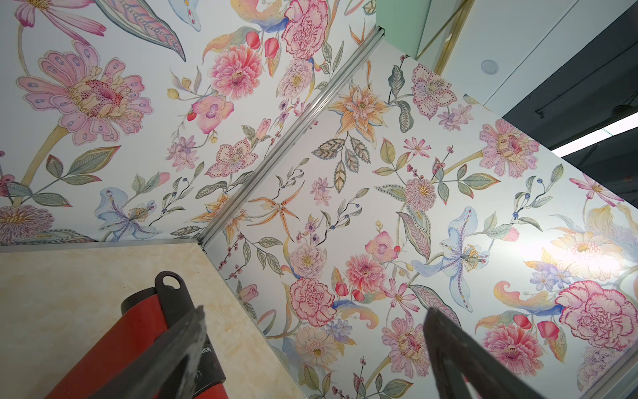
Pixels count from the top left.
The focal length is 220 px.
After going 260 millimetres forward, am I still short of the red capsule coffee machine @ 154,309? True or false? False.
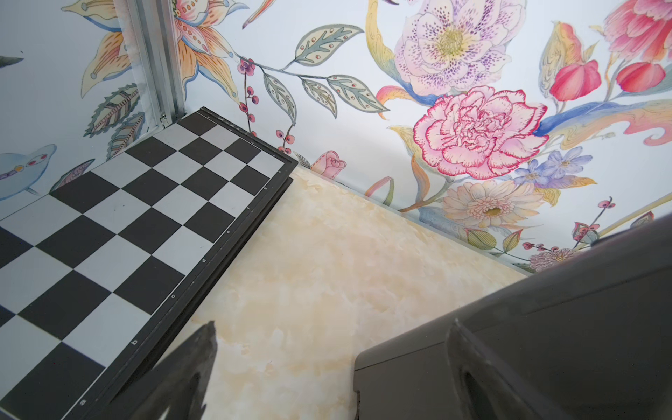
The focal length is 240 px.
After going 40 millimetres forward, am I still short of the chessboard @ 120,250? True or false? True.
